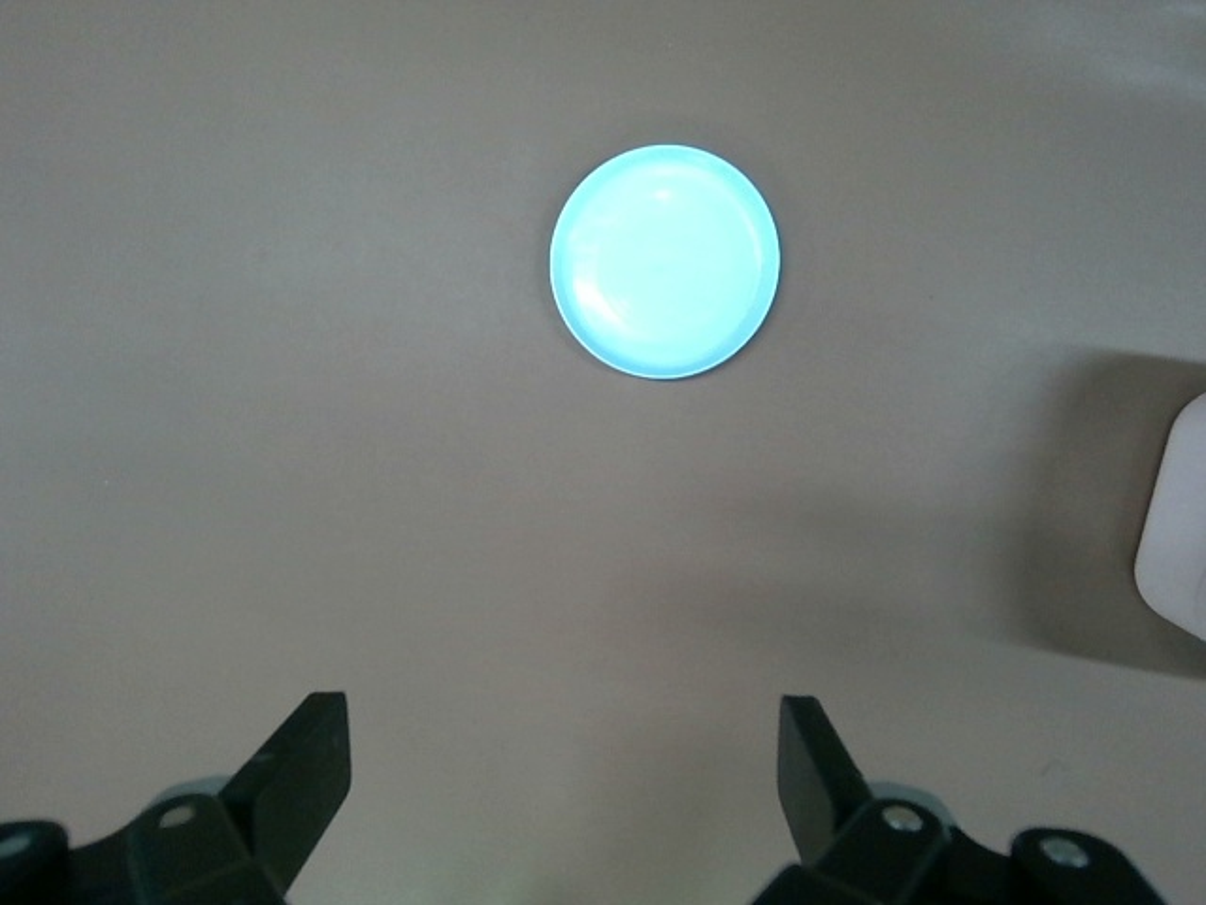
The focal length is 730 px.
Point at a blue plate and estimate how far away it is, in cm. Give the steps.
Pixel: (664, 255)
Opposite edges: (665, 146), (665, 378)
Size in the image = 378 − 146 = 232 px
Physical size ≈ 18.5 cm
Distance = focal length × physical size / size in the image = 730 × 18.5 / 232 = 58.2 cm
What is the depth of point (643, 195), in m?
0.594
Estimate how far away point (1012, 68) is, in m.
0.570
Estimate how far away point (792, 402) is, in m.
0.613
